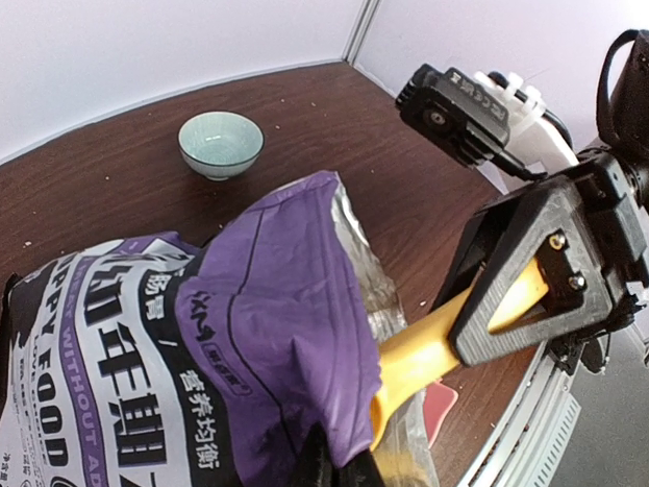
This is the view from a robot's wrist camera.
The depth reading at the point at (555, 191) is 12 cm.
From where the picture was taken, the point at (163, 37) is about 47 cm away.
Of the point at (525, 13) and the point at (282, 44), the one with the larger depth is the point at (282, 44).
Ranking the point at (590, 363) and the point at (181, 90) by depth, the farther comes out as the point at (181, 90).
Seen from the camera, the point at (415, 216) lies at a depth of 53 cm.
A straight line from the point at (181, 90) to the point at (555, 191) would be 62 cm long.
